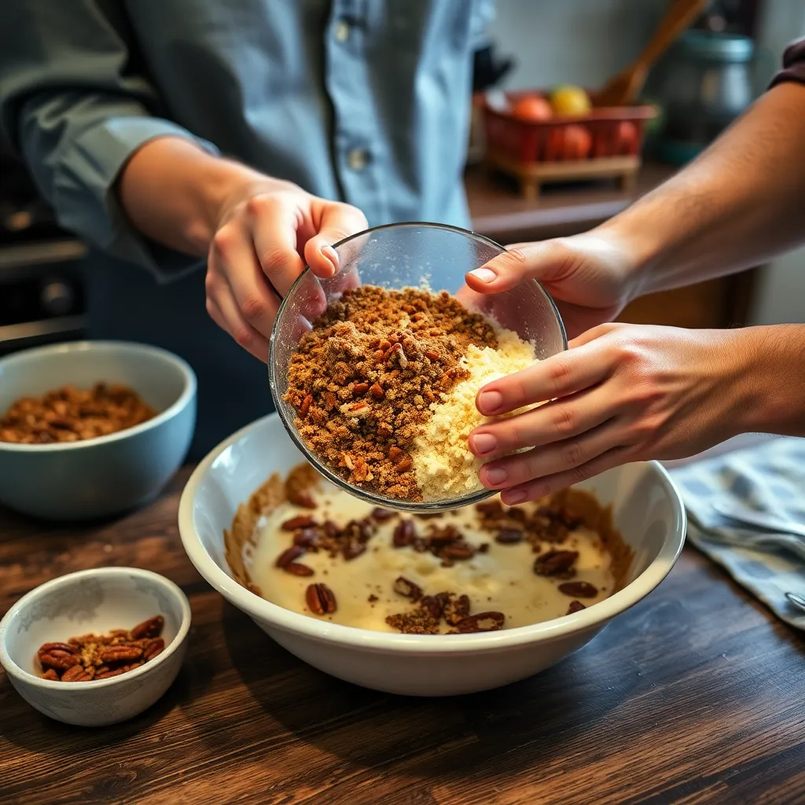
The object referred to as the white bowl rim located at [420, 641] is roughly 10.0 inches long.
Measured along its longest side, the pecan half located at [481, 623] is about 1.3 inches.
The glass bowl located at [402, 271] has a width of 7.3 inches.
